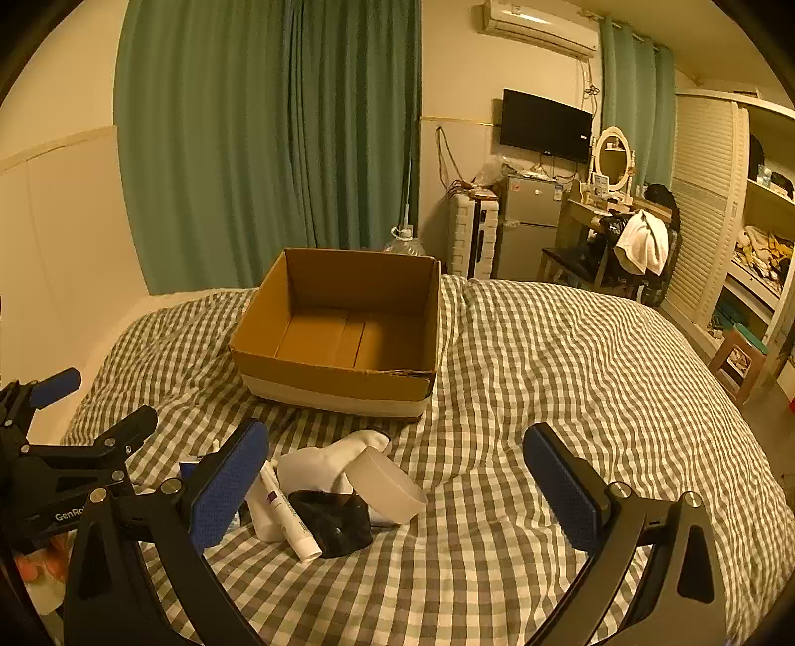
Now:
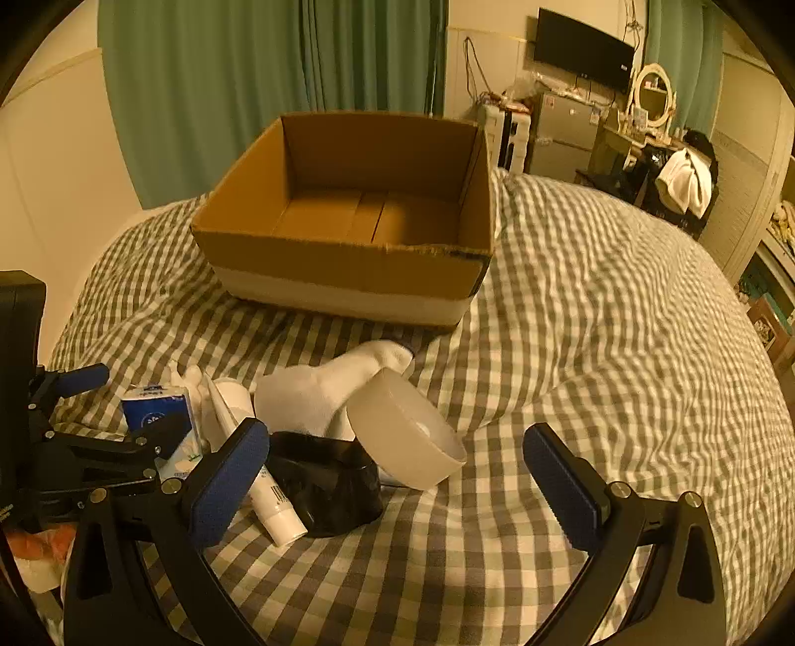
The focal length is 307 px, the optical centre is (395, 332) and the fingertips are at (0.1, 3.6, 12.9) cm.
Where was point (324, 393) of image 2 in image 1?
[329, 464]
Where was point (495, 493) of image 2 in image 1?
[450, 525]
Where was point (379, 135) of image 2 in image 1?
[361, 269]
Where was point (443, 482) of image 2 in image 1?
[414, 519]
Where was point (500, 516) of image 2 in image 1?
[452, 539]
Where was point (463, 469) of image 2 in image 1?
[427, 512]
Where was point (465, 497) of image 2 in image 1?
[429, 528]
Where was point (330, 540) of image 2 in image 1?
[338, 558]
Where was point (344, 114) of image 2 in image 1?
[334, 250]
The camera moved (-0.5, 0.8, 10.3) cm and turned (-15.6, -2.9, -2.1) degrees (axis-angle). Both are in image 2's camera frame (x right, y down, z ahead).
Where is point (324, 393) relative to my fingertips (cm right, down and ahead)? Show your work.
In image 1: (329, 464)
Lens distortion: too large to triangulate
Depth by eye ≈ 18.6 cm
Right of the camera ≈ -4.5 cm
Down from the camera ≈ 3.8 cm
From the fingertips = (right, down, depth) - fingertips = (-4.5, 3.8, 18.6) - (0.1, 3.6, 12.9) = (-4.6, 0.2, 5.7) cm
Between the fingers? no
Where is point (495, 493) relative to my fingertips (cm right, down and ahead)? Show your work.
In image 1: (450, 525)
Lens distortion: too large to triangulate
Depth by eye ≈ 16.1 cm
Right of the camera ≈ 6.1 cm
Down from the camera ≈ 9.8 cm
From the fingertips = (right, down, depth) - fingertips = (6.1, 9.8, 16.1) - (0.1, 3.6, 12.9) = (6.0, 6.2, 3.2) cm
Between the fingers? no
